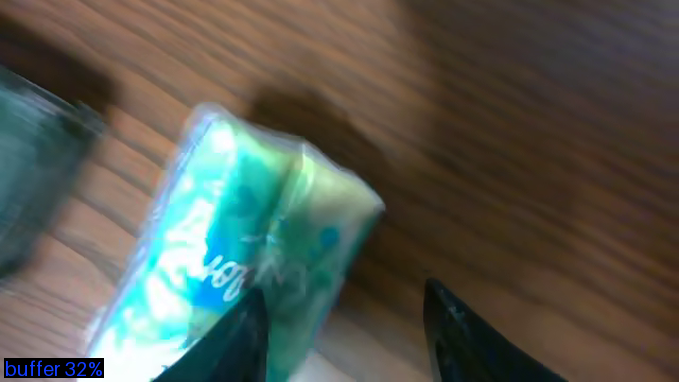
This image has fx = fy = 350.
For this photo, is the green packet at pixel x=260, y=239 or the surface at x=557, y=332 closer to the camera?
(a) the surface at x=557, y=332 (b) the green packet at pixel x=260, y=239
(b) the green packet at pixel x=260, y=239
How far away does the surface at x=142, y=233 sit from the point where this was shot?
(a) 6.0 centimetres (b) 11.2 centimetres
(b) 11.2 centimetres
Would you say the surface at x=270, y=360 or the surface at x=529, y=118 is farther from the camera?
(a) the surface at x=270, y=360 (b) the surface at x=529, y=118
(b) the surface at x=529, y=118
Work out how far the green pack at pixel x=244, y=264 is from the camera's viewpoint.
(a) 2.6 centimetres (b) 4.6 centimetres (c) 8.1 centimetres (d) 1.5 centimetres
(c) 8.1 centimetres
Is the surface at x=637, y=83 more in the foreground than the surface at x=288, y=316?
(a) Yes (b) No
(b) No
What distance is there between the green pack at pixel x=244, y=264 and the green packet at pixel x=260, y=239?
0.7 centimetres
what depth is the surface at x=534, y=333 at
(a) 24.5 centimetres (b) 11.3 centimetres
(b) 11.3 centimetres
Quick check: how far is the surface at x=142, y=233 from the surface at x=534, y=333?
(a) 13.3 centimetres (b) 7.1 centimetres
(a) 13.3 centimetres
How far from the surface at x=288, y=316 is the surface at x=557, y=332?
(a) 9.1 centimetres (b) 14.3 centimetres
(a) 9.1 centimetres
